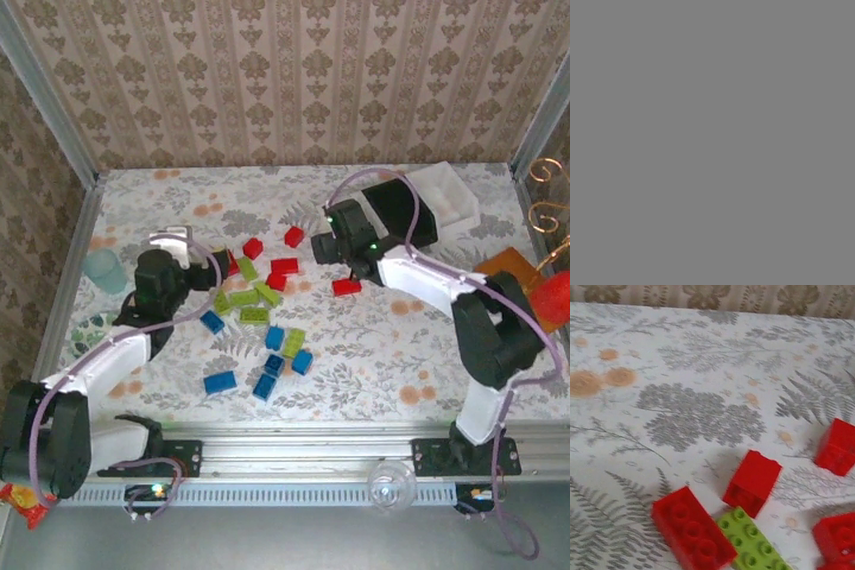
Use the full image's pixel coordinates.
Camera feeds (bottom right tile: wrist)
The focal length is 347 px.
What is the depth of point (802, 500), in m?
0.30
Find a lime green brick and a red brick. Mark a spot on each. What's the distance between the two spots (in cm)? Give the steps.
Lime green brick: at (756, 554), depth ≈ 25.2 cm
Red brick: at (693, 536), depth ≈ 24.5 cm
Difference in the image plane ≈ 4.8 cm
Depth difference = 25.2 - 24.5 = 0.7 cm
Distance = √(difference in the image plane² + depth difference²) = √(4.8² + 0.7²) = 4.9 cm
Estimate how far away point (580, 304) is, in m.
0.44
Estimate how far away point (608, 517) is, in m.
0.26
